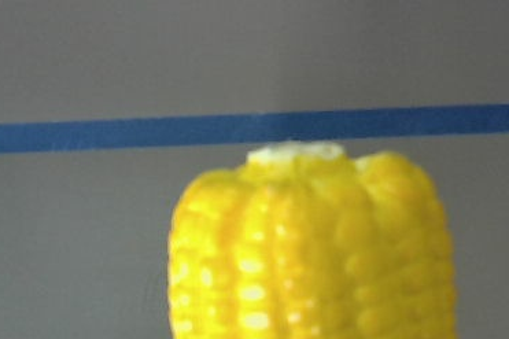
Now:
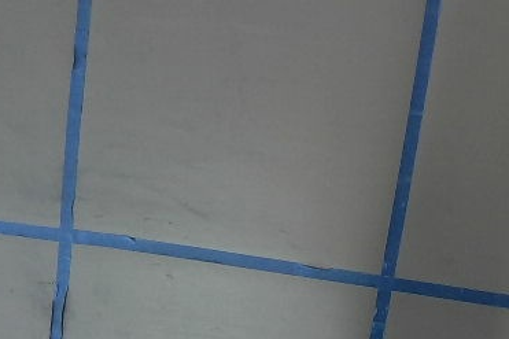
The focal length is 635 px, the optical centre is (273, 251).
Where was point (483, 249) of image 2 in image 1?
out of view
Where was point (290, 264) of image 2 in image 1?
out of view
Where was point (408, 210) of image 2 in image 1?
out of view
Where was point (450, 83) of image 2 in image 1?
out of view
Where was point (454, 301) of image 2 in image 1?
out of view
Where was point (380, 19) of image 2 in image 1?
[504, 290]
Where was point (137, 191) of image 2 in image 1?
out of view
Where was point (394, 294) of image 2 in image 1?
out of view
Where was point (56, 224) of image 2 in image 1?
out of view
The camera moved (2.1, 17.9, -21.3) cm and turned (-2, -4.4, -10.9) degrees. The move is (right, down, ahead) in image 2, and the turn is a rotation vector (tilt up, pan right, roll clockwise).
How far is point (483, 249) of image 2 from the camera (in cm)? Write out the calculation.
Same point in image 1: out of view, so can't triangulate
Depth ~ 44.6 cm
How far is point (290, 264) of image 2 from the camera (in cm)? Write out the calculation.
Same point in image 1: out of view, so can't triangulate
Depth ~ 46.0 cm
